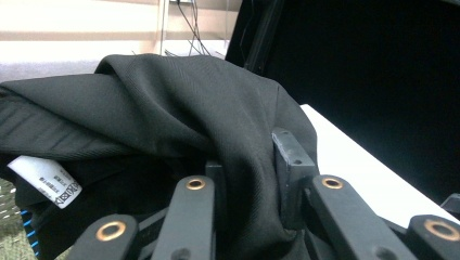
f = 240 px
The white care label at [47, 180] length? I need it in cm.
It comes to about 2.8 centimetres.
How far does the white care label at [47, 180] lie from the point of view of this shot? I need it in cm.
The white care label at [47, 180] sits about 9.6 centimetres away.
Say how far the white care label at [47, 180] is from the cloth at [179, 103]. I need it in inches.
Estimated: 2.5 inches.
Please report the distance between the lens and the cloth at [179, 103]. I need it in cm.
9.1 centimetres or so.
